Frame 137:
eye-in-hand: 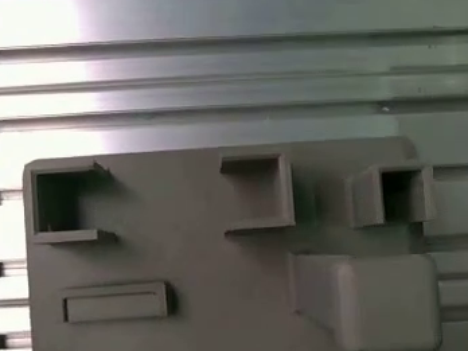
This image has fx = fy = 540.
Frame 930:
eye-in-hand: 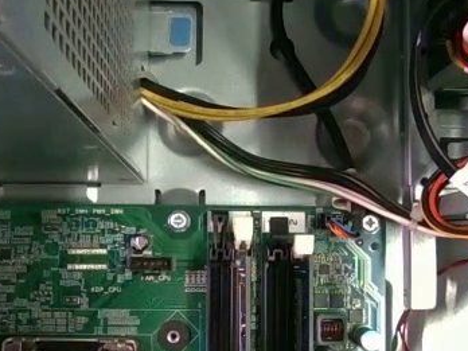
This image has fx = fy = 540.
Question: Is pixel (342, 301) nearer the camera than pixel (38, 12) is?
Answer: No.

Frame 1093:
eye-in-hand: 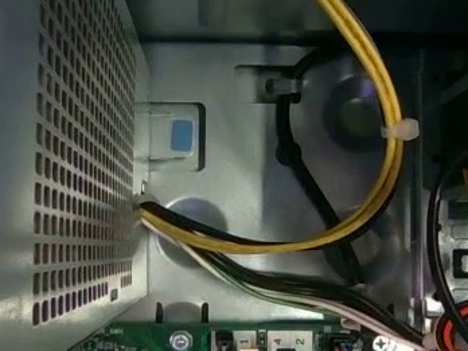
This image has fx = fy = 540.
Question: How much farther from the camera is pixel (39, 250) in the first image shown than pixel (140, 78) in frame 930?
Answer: 0.088m.

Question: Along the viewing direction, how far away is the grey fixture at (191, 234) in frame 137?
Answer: 0.285m.

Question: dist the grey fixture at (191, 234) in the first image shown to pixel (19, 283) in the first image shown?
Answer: 0.099m.

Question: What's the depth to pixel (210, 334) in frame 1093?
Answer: 0.189m.

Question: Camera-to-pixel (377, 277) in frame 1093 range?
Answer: 0.205m.

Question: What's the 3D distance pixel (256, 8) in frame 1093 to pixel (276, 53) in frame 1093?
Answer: 0.033m.

